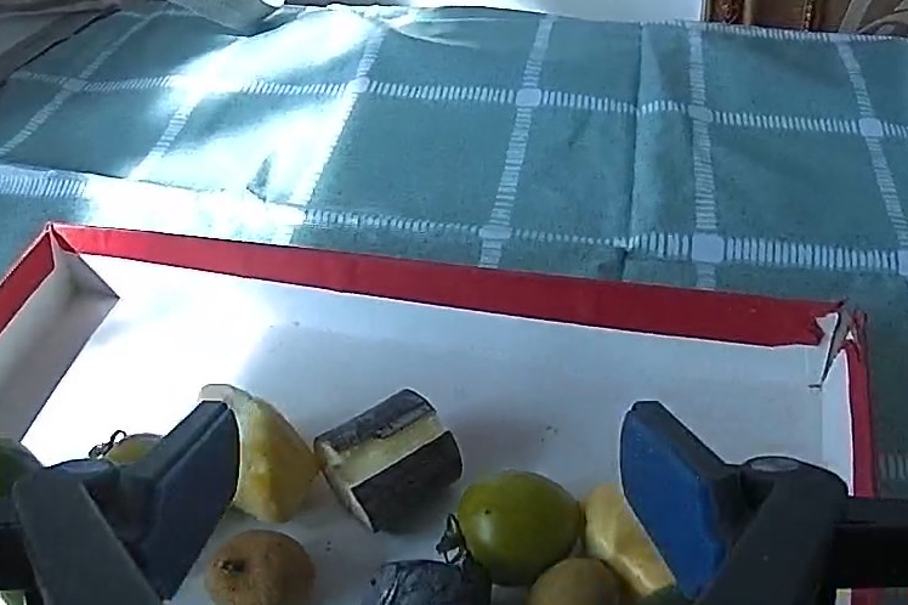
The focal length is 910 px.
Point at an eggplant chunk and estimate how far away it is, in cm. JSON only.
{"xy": [389, 459], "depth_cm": 26.1}
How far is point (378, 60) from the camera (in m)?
0.496
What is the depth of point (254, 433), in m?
0.258
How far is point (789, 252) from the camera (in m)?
0.357
